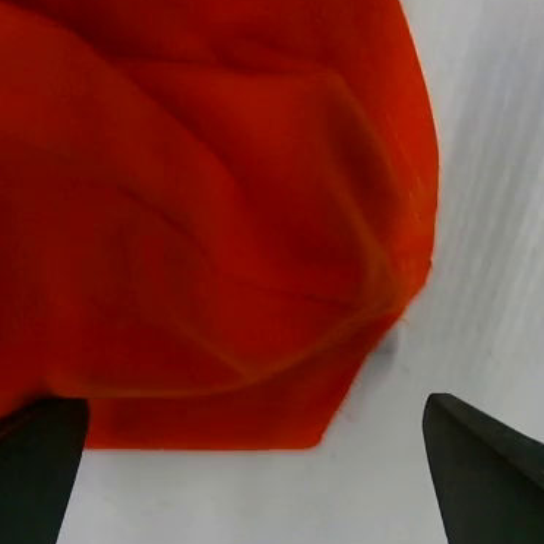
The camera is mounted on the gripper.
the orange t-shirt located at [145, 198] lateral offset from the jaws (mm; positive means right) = -21
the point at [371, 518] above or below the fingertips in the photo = below
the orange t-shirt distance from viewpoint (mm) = 116
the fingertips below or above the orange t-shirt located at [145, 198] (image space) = below
